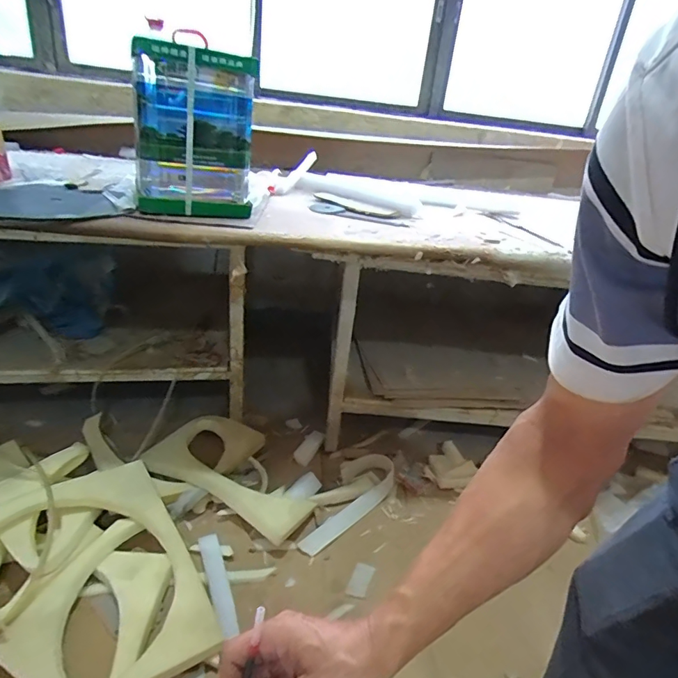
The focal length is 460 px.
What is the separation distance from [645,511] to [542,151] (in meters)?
2.36

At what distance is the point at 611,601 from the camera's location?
484 millimetres

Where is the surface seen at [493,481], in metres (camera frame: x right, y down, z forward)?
(0.127, 0.116, 0.376)

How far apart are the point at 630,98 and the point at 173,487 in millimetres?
1360

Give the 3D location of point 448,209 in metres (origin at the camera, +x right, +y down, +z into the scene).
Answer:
(0.343, -0.406, 1.437)

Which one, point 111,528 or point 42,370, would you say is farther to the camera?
point 42,370

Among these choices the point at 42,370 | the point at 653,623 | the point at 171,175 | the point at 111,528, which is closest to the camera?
the point at 653,623

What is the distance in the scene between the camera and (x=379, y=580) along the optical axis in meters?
1.20

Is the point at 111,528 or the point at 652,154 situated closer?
the point at 652,154

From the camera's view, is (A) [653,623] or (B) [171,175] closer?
(A) [653,623]

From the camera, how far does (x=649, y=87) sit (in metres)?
0.23

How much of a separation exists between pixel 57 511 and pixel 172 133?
0.93 meters

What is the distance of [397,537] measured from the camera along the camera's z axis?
133.1cm

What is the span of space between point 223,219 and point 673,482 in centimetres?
94.8

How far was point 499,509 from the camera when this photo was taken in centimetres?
36.5

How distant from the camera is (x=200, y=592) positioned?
1.08 meters

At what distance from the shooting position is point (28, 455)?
4.599ft

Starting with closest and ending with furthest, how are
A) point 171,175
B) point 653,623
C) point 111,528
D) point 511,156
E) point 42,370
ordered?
point 653,623
point 171,175
point 111,528
point 42,370
point 511,156

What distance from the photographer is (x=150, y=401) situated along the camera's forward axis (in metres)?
1.80

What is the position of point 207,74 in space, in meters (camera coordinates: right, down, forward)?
(-0.277, -0.556, 0.966)

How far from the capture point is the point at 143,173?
1.01 m

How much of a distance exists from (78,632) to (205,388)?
914mm

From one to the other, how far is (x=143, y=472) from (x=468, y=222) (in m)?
1.20
